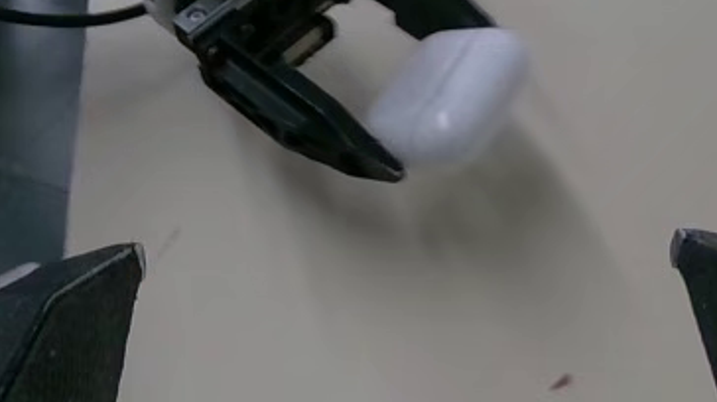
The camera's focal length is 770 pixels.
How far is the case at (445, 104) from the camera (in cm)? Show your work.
Actual size ≈ 5.5 cm
Endpoints: (400, 161), (504, 30)
Apparent size = √((504 − 400)² + (161 − 30)²) = 167 px
Depth = focal length × actual size ÷ apparent size = 770 × 5.5 ÷ 167 = 25.4 cm
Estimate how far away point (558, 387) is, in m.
0.23
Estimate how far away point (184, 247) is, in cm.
29.6
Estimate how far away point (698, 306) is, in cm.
9.8
